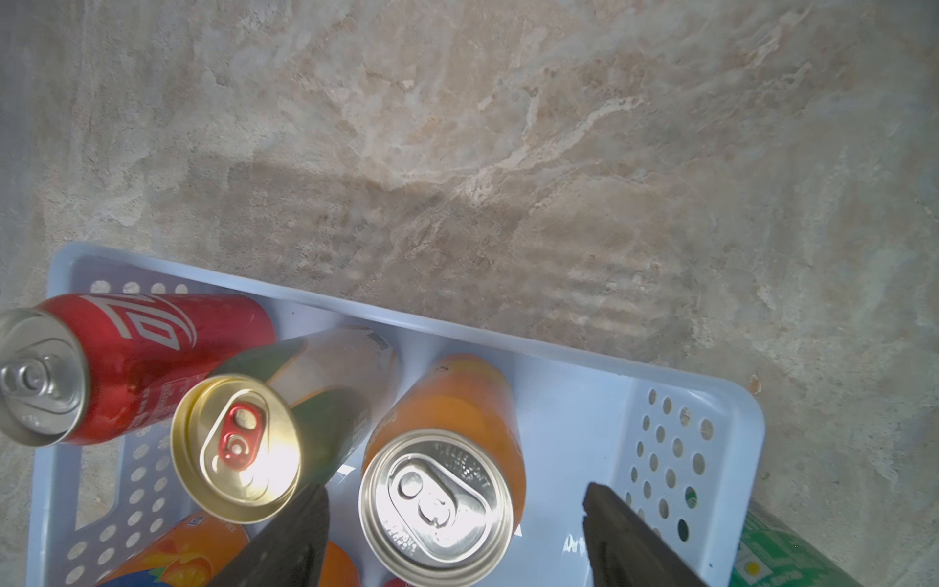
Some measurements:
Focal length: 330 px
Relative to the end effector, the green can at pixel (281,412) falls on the left.
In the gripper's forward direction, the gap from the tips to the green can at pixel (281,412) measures three centimetres.
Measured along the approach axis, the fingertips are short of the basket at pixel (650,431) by eight centimetres.
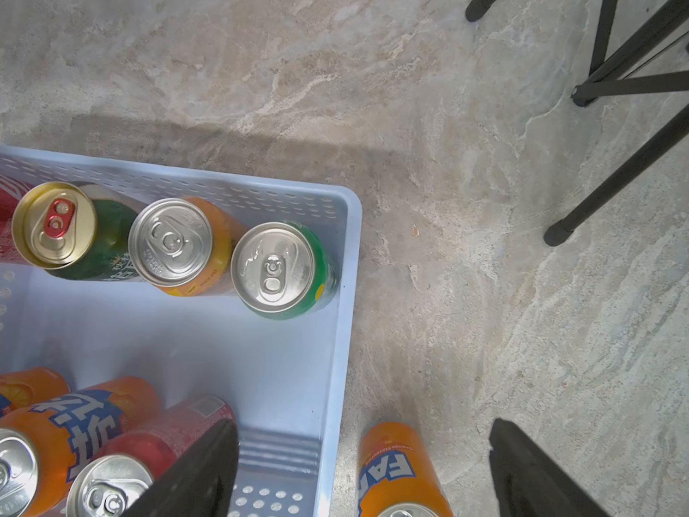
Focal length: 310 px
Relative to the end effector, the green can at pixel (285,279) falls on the left.
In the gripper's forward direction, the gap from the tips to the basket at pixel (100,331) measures eighteen centimetres.
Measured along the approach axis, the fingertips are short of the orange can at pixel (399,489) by six centimetres.
